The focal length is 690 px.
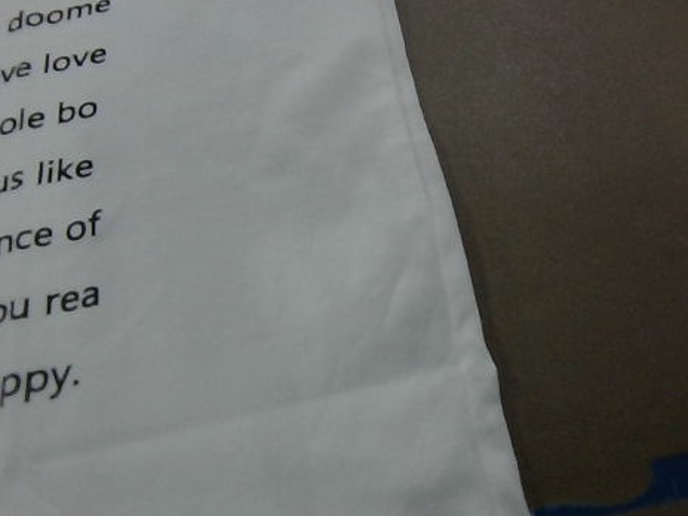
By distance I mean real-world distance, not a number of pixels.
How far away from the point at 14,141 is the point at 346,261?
0.123 metres

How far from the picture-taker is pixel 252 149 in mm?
216

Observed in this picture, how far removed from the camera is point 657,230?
185 millimetres

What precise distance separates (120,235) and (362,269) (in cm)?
7.6

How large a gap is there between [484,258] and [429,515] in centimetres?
6.9

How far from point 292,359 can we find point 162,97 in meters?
0.102

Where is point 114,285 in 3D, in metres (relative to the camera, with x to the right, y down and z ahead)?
(-0.067, 0.008, 0.206)

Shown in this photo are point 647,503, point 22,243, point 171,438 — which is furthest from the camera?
point 22,243

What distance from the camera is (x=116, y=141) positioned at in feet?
0.741

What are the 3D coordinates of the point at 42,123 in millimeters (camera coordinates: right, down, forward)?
(-101, -45, 233)

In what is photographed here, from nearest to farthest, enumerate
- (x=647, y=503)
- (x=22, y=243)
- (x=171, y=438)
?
(x=647, y=503), (x=171, y=438), (x=22, y=243)

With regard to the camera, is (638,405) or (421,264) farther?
(421,264)

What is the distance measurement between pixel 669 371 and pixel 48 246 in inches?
7.13

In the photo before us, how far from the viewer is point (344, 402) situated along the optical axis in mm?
181

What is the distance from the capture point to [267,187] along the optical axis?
210 millimetres

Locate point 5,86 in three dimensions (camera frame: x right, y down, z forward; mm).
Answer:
(-118, -60, 242)

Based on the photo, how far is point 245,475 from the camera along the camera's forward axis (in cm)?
18.0

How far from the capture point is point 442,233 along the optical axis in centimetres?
19.4

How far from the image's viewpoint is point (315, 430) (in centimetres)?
18.0

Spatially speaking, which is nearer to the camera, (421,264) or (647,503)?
(647,503)

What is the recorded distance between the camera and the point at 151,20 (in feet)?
0.797

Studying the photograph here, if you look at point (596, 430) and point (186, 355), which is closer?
point (596, 430)
